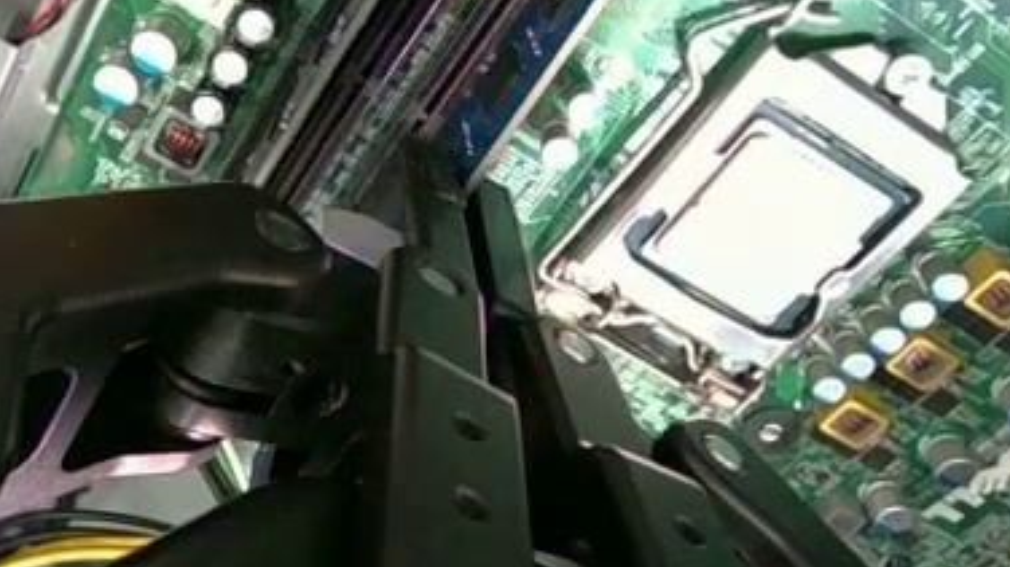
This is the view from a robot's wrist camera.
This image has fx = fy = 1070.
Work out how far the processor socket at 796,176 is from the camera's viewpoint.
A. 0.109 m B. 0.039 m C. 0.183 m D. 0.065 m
C.
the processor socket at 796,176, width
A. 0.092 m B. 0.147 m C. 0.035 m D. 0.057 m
D.
